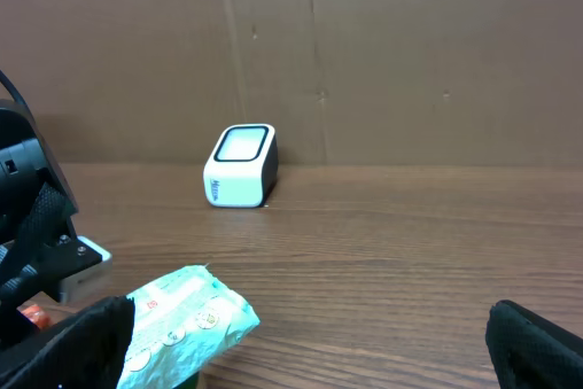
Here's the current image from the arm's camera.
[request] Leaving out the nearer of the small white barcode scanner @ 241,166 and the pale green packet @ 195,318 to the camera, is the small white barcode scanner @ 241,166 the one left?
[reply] yes
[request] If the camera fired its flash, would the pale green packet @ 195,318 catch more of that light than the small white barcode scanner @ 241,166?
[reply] yes
